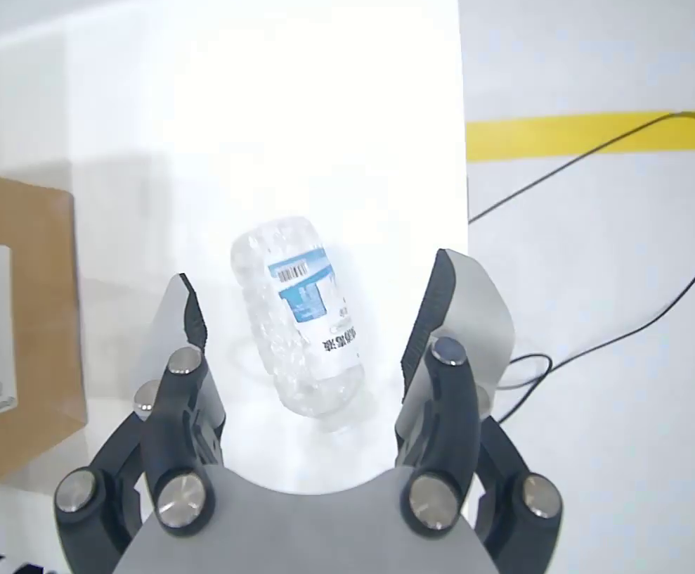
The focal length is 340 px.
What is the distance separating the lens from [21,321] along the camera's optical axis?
0.259 metres

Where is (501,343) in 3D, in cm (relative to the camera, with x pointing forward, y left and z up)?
(9.3, -3.9, -1.5)

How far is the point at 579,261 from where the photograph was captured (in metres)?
0.837

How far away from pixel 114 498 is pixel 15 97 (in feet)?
1.359

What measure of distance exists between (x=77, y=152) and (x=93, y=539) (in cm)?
34.2

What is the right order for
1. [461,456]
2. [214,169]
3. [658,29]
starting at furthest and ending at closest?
[658,29]
[214,169]
[461,456]

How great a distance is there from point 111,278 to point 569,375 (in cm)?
97.6

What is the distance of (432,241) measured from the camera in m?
0.272

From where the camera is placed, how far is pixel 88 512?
0.066m

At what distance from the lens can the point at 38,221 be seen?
0.269 meters

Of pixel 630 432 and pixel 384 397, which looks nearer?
pixel 384 397

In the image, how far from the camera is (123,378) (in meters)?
0.315

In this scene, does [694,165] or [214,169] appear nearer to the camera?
[214,169]

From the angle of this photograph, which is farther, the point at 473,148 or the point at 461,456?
the point at 473,148

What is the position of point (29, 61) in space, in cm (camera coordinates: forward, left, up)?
(27.5, 30.7, 21.4)

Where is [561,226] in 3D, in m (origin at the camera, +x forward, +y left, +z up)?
(0.829, -0.508, 0.138)

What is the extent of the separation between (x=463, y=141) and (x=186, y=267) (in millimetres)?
251

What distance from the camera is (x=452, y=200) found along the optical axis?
0.266m

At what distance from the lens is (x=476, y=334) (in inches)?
3.67

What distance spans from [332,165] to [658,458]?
1.137 metres

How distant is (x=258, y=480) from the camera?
314 mm

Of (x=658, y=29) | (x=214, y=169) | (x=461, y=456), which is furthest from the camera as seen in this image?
(x=658, y=29)

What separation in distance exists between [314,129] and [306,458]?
27.7cm
